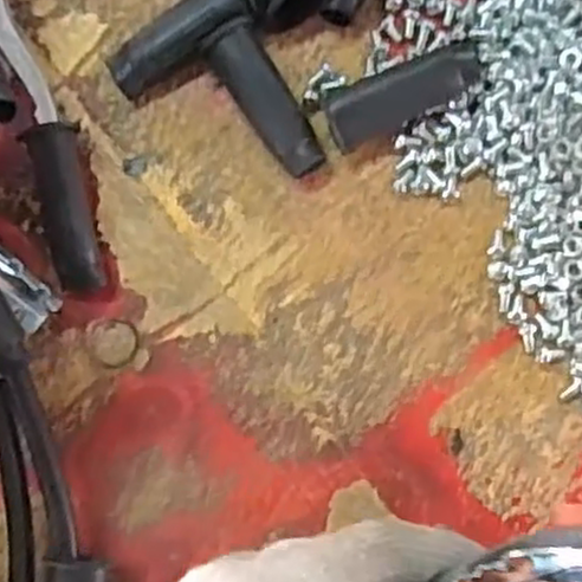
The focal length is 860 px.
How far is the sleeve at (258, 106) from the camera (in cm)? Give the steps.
Edges: (221, 28), (307, 177)
Real span ≈ 6.6 cm
Span in the image = sqrt((307 - 221)^2 + (177 - 28)^2) = 172 px
Depth = focal length * real span / span in the image = 860 * 6.6 / 172 = 33.0 cm
